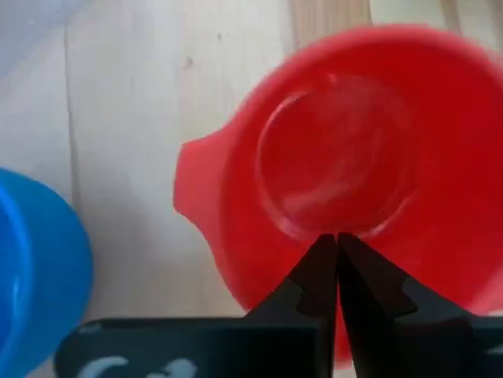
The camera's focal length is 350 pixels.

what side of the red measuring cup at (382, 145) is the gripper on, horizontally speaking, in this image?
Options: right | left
left
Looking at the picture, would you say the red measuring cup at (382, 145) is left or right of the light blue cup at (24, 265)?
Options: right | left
right
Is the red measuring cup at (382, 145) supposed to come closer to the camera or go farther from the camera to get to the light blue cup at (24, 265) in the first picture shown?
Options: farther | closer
closer
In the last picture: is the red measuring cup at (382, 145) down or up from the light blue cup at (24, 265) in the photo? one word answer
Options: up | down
up
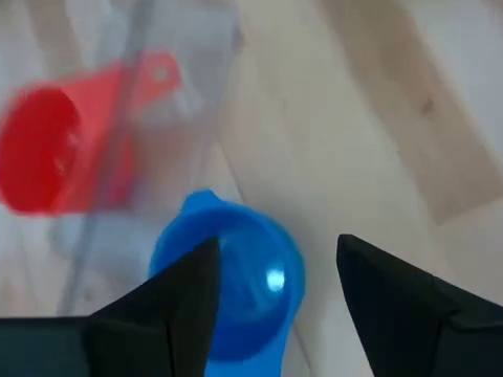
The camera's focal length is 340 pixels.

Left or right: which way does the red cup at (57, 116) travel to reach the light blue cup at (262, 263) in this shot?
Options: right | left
right
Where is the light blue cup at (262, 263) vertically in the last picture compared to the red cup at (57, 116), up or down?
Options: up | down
down
